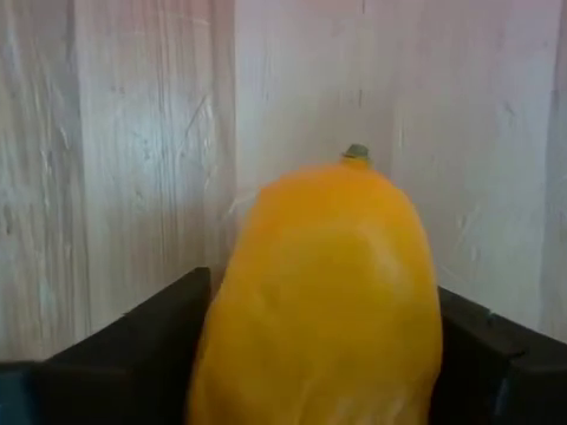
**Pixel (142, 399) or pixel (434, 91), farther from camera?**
pixel (434, 91)

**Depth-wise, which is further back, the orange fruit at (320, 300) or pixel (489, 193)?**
pixel (489, 193)

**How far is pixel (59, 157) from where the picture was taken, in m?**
0.105

